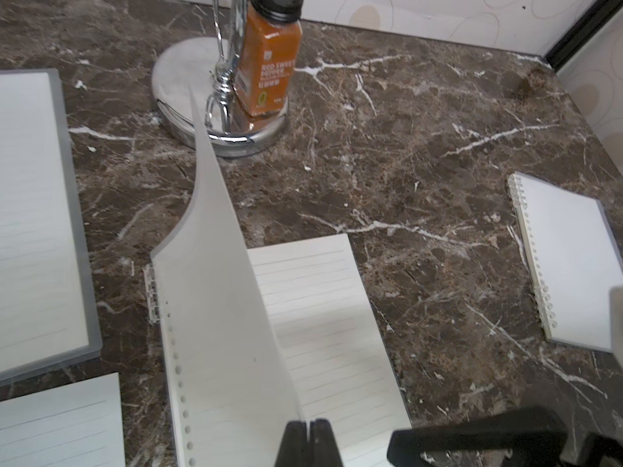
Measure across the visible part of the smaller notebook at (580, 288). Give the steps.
Actual span ~ 20.3 cm
Edge pixels: (556, 187), (595, 349)
Span in the image = sqrt((595 - 556)**2 + (349 - 187)**2) = 167 px
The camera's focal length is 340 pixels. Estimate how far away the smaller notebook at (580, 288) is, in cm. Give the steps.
Depth = focal length * actual span / span in the image = 340 * 20.3 / 167 = 41.3 cm
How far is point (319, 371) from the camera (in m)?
0.280
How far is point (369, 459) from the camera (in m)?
0.262
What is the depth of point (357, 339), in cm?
29.9
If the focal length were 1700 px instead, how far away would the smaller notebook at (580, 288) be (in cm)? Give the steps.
Depth = focal length * actual span / span in the image = 1700 * 20.3 / 167 = 206.6 cm
